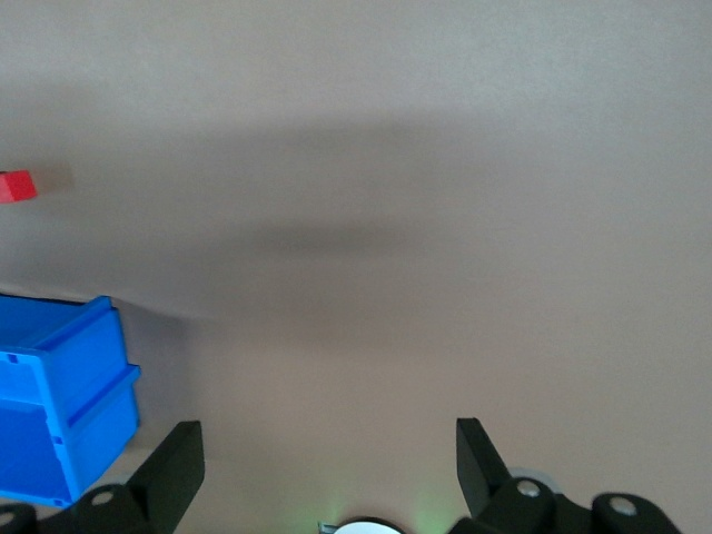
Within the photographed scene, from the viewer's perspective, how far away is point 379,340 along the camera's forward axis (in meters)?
0.571

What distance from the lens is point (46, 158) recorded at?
55.7 centimetres

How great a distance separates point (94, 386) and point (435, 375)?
0.467 metres

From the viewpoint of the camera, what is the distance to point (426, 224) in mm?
502

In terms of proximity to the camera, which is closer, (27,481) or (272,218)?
(272,218)

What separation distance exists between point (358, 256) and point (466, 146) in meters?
0.178

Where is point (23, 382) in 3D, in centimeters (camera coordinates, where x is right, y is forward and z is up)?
(-54.2, 69.1, -18.4)

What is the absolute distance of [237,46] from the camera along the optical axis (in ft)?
1.523

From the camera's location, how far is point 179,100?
498mm

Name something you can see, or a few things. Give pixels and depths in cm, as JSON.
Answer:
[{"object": "red cube", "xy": [17, 186], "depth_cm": 55.4}, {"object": "blue bin", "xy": [67, 389], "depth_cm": 53.5}]

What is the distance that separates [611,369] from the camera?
528 mm

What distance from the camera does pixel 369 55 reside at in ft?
1.460

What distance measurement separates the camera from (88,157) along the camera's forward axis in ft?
1.790

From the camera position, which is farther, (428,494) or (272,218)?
(428,494)

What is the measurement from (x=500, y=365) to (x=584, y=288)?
0.141m

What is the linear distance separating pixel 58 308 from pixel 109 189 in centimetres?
20.0

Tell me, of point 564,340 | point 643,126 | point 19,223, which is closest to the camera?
point 643,126

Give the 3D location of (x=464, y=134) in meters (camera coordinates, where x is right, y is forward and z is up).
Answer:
(0.113, 0.458, 0.144)
